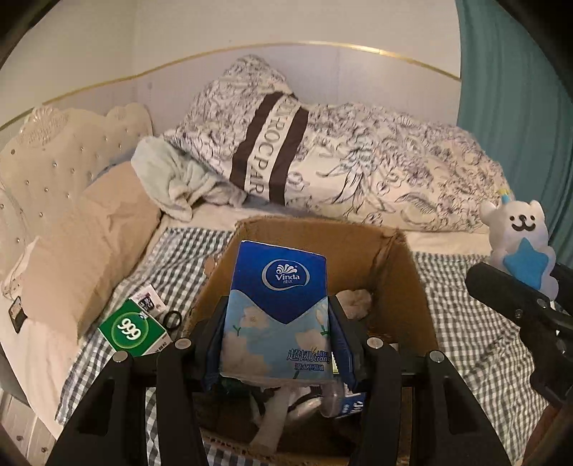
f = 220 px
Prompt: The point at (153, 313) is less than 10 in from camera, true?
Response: no

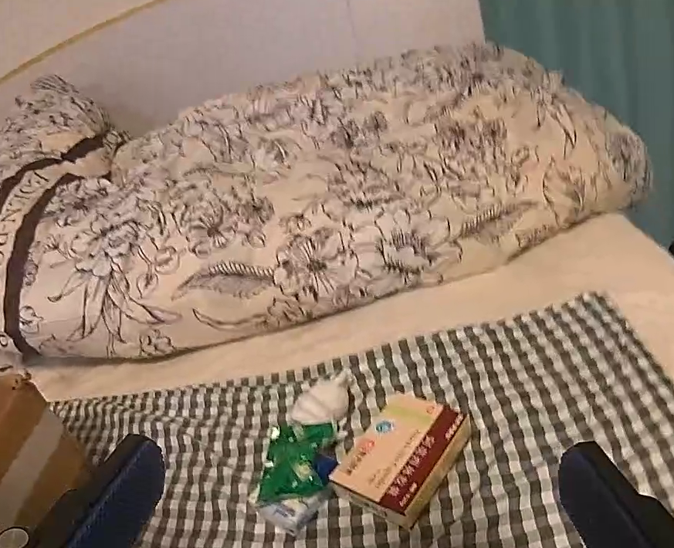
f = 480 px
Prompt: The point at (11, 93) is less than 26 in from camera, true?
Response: no

